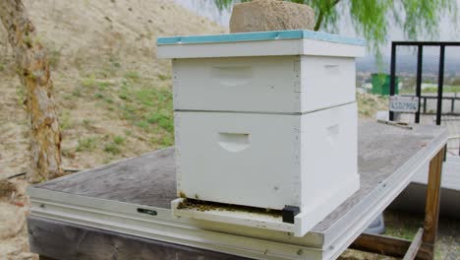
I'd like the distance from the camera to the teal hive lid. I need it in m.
1.99 m

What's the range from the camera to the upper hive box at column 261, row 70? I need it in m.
2.05 m

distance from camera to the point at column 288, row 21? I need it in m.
2.21 m

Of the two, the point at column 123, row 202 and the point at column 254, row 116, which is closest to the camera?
the point at column 254, row 116

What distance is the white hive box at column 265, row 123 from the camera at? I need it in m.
2.05 m

